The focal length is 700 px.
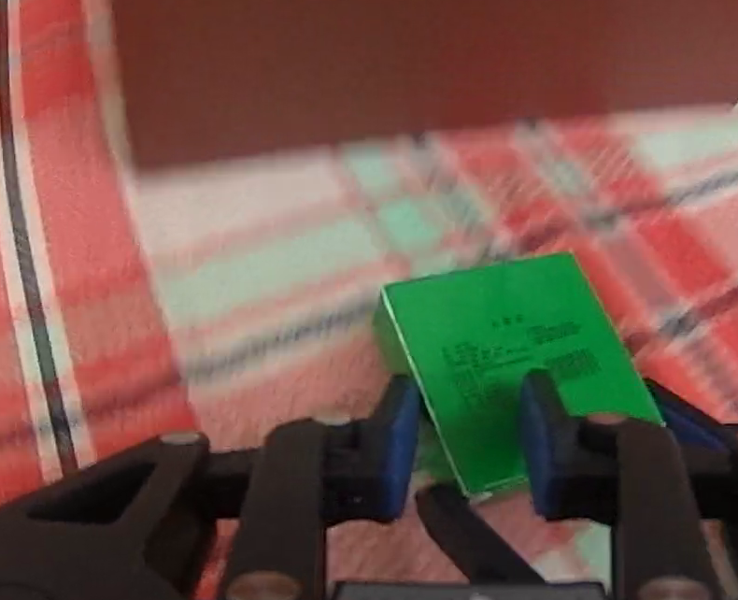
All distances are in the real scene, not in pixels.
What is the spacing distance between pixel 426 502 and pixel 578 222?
132 mm

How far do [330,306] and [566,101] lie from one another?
0.130 meters

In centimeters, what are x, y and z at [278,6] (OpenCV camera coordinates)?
(-2.7, -8.1, 18.2)

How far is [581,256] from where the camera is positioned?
23.5cm

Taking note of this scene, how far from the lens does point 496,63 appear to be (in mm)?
228

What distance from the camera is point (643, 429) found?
0.098 metres

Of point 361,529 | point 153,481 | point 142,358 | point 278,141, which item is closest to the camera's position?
point 153,481

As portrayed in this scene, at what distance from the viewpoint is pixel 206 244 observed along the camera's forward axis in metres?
0.223

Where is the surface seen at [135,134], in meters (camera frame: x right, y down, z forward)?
(-0.077, -0.052, 0.213)

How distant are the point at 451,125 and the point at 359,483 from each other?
0.187 m

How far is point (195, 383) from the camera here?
0.197 metres

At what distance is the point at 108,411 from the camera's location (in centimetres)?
19.0

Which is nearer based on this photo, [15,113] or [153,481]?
[153,481]

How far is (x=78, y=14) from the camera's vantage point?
0.270 m

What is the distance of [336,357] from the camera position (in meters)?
0.206

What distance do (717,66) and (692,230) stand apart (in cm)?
8.1

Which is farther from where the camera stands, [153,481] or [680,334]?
[680,334]

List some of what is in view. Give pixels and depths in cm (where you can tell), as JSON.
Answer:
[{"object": "flat green box", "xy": [514, 353]}, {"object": "open brown box", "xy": [439, 45], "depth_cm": 21.3}]
